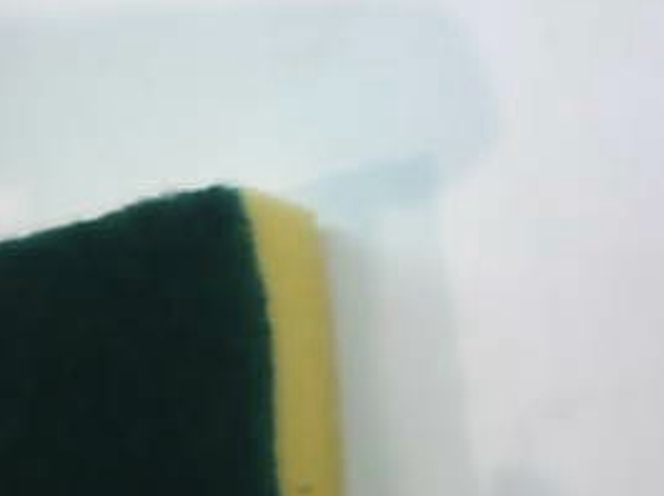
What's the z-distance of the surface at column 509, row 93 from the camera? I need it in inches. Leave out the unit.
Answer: 6.4
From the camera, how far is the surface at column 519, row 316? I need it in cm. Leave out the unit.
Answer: 15.7
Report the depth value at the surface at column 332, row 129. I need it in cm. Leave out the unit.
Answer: 17.1
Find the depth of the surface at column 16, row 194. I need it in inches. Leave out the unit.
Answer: 7.4
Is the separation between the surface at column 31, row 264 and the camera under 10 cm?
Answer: no
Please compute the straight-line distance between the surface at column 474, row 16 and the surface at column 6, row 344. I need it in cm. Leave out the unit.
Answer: 7.9
